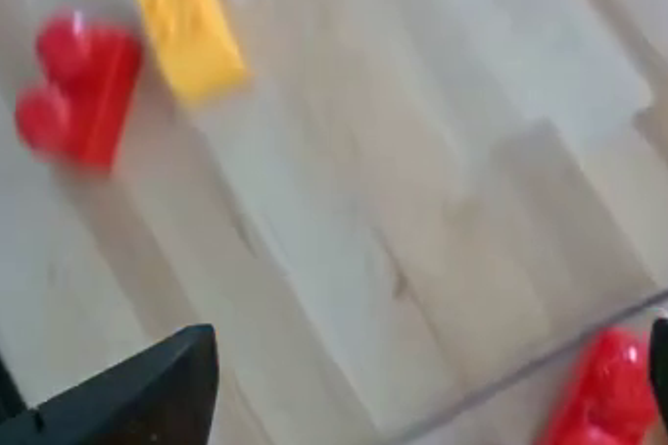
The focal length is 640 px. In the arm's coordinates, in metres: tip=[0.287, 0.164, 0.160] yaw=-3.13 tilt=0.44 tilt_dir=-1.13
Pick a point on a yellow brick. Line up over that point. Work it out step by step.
Yellow brick: pixel (202, 65)
Where the gripper would land: (490, 307)
Offset right in the image ~ -0.125 m
Offset up in the image ~ 0.106 m
Image right, in the arm's axes = (cos(yaw), sin(yaw)) = (cos(-3.13), sin(-3.13)) = (-1.000, -0.012)
Image up, in the arm's axes = (-sin(yaw), cos(yaw)) = (0.012, -1.000)
Move = offset right * image right + offset up * image up = -0.125 * (-1.000, -0.012) + 0.106 * (0.012, -1.000) = (0.126, -0.104) m
Goal = tip + move = (0.287, 0.164) + (0.126, -0.104) = (0.413, 0.060) m
Length of the move = sqrt(0.126**2 + (-0.104)**2) = 0.163 m
Already lined up (within 0.02 m)? 0.163 >= 0.02, so no
